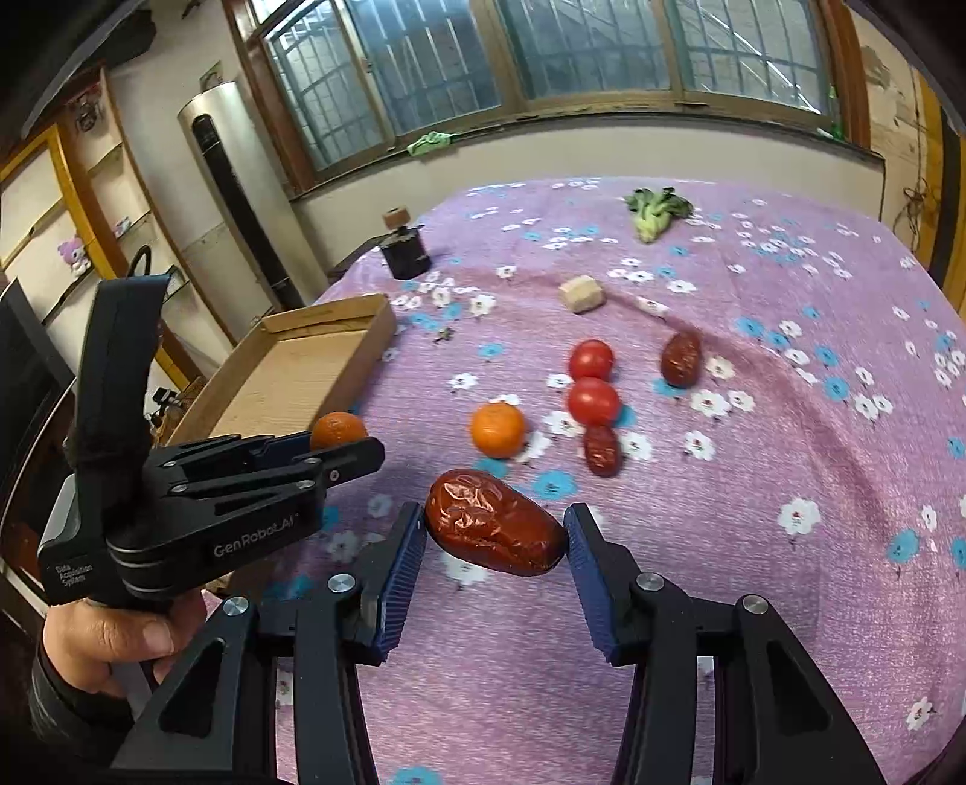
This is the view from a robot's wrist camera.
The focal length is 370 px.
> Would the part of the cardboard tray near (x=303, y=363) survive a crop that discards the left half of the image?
no
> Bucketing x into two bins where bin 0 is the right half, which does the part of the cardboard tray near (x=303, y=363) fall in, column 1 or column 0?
column 1
